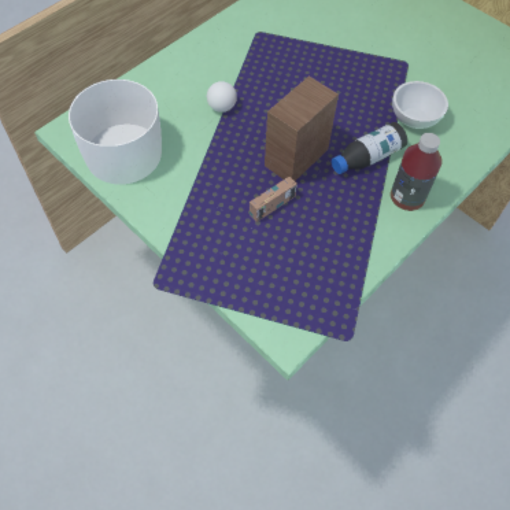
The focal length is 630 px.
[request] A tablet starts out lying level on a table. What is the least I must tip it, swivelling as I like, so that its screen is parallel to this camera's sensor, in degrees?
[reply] 29
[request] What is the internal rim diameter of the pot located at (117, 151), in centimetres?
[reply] 14.4
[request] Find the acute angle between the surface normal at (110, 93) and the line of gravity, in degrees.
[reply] 89
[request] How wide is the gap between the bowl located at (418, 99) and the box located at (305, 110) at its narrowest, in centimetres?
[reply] 13.7
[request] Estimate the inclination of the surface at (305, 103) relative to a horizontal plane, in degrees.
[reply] 0
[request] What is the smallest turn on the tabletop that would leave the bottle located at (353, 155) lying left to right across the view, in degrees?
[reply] 32
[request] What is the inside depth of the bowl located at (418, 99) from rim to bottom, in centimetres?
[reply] 4.5
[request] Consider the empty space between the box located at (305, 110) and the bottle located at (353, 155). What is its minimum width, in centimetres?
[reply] 2.9
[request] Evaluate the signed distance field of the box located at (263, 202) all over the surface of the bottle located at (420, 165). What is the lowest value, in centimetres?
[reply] 16.6
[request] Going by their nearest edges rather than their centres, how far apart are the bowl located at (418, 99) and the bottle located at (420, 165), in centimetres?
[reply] 10.1
